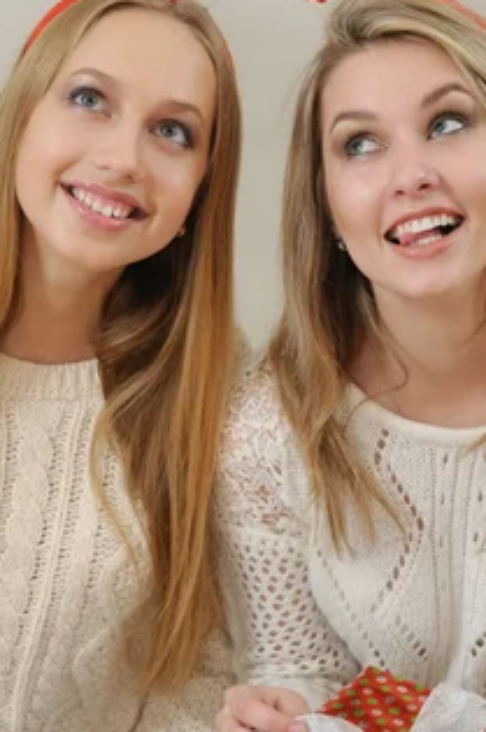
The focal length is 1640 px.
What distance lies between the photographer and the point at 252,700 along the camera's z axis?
1541 mm

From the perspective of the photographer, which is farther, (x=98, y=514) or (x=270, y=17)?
(x=270, y=17)

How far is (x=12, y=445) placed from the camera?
1.72 m

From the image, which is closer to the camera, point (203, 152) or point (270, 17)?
point (203, 152)

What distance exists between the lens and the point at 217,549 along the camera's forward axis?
70.3 inches

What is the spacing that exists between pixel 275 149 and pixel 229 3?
0.19 m

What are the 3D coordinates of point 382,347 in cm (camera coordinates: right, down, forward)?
(15, -2, 178)

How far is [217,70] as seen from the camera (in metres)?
1.72

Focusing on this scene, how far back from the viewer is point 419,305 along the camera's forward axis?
1.69 metres

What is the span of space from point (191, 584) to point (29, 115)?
1.68 feet

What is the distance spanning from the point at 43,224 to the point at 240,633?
520 mm

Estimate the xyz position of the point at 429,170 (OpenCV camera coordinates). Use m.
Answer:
(0.18, -0.19, 1.61)

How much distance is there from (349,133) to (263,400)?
0.30 metres

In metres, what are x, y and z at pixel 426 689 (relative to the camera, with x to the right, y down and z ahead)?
(0.18, 0.32, 1.61)

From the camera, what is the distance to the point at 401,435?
5.67ft

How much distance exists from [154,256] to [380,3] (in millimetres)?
371

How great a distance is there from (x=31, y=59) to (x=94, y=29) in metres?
0.07

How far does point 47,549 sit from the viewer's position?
1.71 metres

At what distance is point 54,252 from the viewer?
5.56ft

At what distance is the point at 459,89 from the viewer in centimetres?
164
